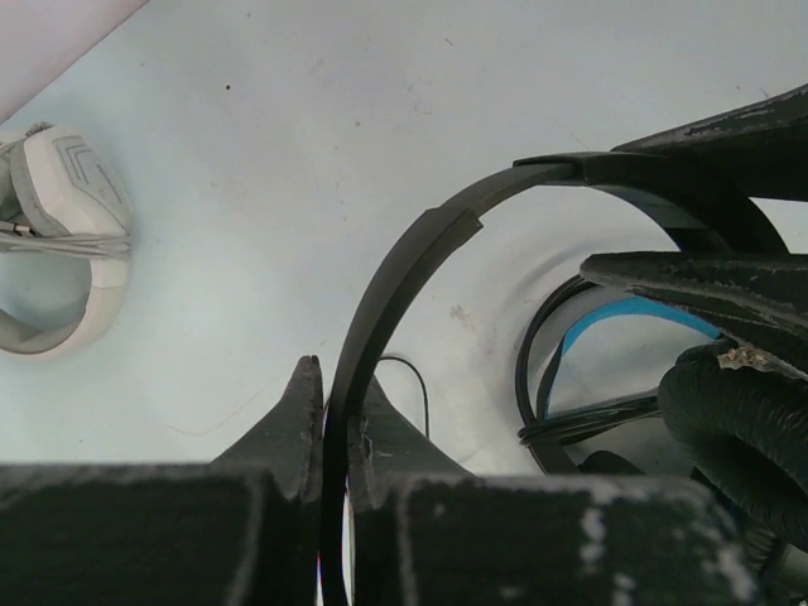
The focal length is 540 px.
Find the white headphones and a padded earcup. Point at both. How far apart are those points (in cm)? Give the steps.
White headphones: at (37, 192), depth ~ 43.5 cm
Padded earcup: at (779, 442), depth ~ 13.5 cm
Difference in the image plane ~ 38.0 cm
Depth difference = 43.5 - 13.5 = 30.0 cm
Distance = sqrt(difference in the image plane**2 + depth difference**2) = sqrt(38.0**2 + 30.0**2) = 48.4 cm
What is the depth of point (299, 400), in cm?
10.8
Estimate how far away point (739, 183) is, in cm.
12.3
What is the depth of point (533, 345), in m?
0.422
